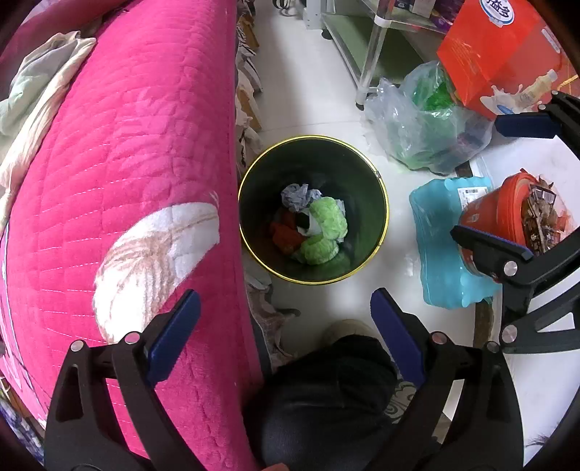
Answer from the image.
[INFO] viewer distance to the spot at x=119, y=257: 107mm
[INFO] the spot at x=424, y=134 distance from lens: 380mm
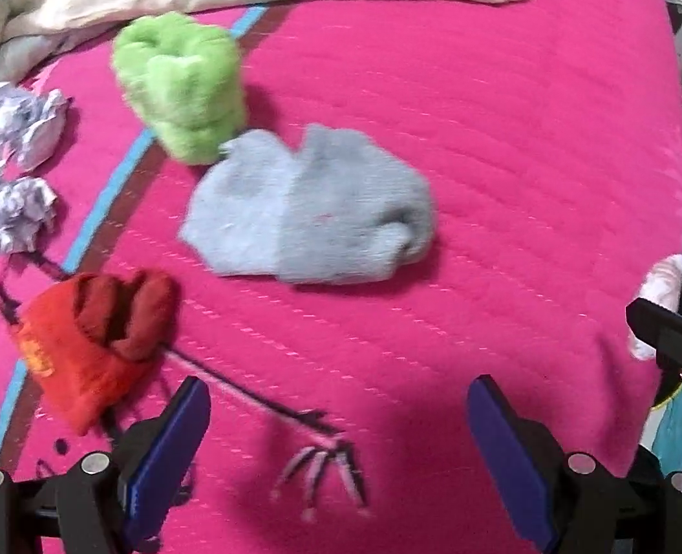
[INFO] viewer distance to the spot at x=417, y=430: 157mm
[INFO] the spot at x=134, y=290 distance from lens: 165mm
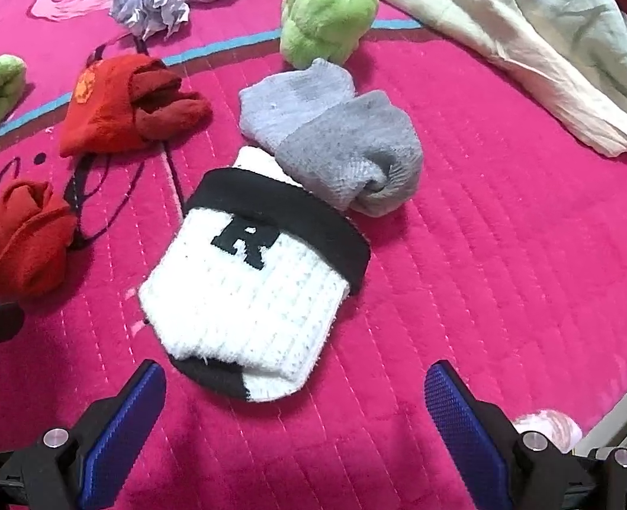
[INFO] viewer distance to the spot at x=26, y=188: 120mm
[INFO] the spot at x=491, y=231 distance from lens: 184mm
